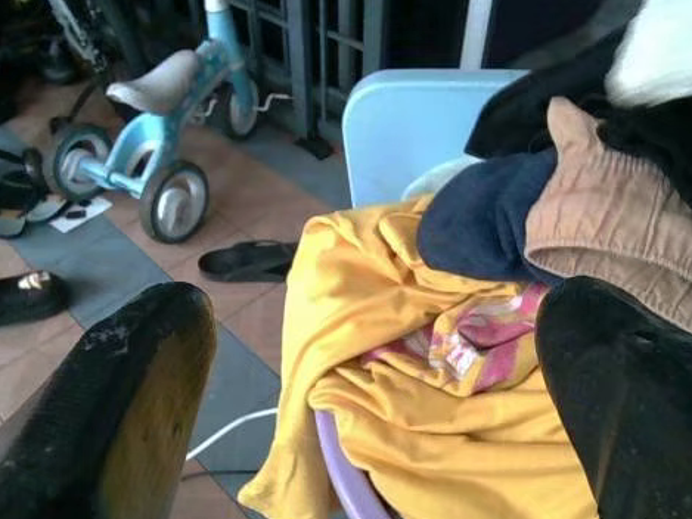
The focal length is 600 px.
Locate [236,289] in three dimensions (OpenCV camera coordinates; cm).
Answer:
(-20.2, 5.7, 111.5)

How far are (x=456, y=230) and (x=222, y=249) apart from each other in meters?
0.93

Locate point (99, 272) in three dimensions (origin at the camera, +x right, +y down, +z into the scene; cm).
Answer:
(-48.0, 2.5, 116.6)

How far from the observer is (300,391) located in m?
0.32

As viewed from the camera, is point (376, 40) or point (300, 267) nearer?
point (300, 267)

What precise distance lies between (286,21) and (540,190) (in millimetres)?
1159

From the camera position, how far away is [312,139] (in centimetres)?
140.5

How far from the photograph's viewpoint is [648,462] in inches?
2.68

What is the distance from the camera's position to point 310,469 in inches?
13.88

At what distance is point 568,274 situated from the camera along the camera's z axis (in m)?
0.22

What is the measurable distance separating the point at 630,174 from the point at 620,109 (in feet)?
0.08

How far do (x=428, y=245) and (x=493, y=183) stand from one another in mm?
42

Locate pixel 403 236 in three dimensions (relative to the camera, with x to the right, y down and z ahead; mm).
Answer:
(30, -12, 313)

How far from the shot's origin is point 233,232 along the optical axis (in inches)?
48.09

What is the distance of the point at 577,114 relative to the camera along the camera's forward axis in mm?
230

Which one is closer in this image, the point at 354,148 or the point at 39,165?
the point at 354,148

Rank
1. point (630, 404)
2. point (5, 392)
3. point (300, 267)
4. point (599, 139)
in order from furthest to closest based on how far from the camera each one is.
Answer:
point (5, 392) → point (300, 267) → point (599, 139) → point (630, 404)

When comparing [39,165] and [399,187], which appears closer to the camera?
[399,187]

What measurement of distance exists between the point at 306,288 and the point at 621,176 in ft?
0.59

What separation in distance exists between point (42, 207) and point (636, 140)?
1.30 meters

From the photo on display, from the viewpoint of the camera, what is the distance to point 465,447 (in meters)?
0.25

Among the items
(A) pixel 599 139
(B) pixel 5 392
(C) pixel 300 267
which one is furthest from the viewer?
(B) pixel 5 392

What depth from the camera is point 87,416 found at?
0.06 meters
